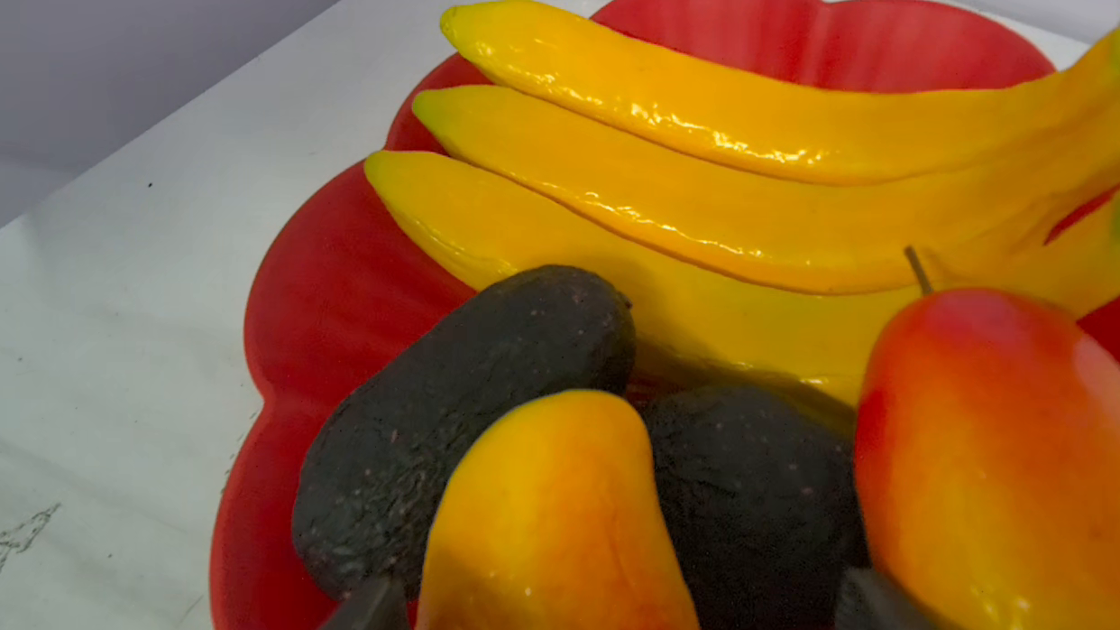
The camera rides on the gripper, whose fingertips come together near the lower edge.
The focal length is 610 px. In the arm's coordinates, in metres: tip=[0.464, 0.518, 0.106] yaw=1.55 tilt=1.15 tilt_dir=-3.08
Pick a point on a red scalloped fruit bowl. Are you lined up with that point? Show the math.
Red scalloped fruit bowl: at (346, 296)
Going straight down, the gripper lands at: (610, 606)
Offset right in the picture ≈ -0.093 m
Offset up in the picture ≈ 0.094 m
Picture right, in the arm's axes = (cos(yaw), sin(yaw)) = (cos(1.55), sin(1.55)) = (0.021, 1.000)
Picture up, in the arm's axes = (-sin(yaw), cos(yaw)) = (-1.000, 0.021)
Move = offset right · picture right + offset up · picture up = -0.093 · (0.021, 1.000) + 0.094 · (-1.000, 0.021) = (-0.096, -0.091) m
Goal = tip + move = (0.464, 0.518) + (-0.096, -0.091) = (0.368, 0.427) m
Distance to move = √((-0.096)² + (-0.091)²) = 0.132 m
Lined up (within 0.02 m)? 0.132 ≥ 0.02, so no
